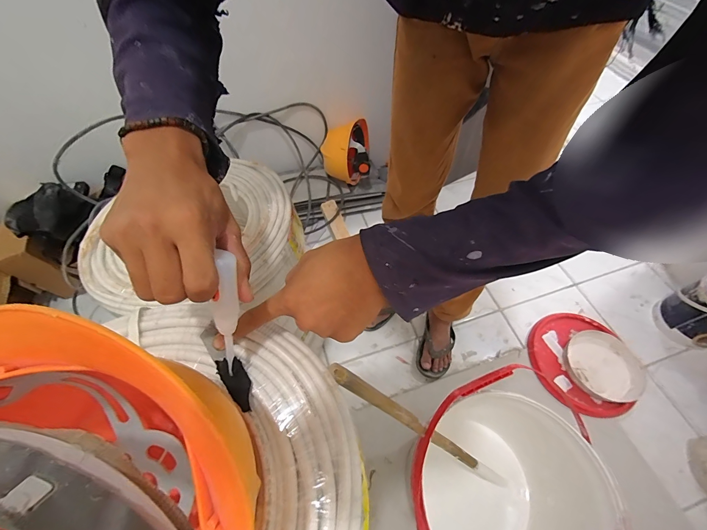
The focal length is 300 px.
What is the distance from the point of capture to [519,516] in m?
0.69

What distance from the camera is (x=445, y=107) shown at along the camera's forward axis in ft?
1.78

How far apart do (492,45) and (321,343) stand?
87.9 cm

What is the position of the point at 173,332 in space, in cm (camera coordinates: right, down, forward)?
(-17.7, 6.7, 29.9)

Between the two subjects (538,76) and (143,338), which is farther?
(538,76)

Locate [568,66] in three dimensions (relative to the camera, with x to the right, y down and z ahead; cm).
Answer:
(30.1, -27.8, 42.7)

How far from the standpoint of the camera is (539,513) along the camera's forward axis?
0.61 m

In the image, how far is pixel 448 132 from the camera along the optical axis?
0.58 meters

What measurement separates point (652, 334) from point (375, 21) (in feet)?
4.58

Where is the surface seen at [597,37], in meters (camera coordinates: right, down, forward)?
(0.325, -0.302, 0.405)

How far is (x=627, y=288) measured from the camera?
1.14 m

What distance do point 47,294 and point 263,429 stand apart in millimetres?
1364

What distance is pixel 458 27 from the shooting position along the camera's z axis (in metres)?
0.45

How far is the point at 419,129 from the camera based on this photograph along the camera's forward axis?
568 millimetres

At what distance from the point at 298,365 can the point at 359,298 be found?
9.2 centimetres

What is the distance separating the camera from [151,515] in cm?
12.7

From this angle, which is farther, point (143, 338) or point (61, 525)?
point (143, 338)

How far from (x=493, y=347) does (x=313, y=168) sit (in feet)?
3.14

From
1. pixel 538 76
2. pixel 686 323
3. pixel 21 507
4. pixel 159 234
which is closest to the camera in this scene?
pixel 21 507

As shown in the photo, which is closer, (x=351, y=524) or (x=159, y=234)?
(x=159, y=234)

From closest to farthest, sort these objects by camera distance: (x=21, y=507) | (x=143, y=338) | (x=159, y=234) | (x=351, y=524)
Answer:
(x=21, y=507), (x=159, y=234), (x=351, y=524), (x=143, y=338)

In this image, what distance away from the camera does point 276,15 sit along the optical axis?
86.7 centimetres

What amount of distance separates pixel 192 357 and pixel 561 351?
1072 millimetres
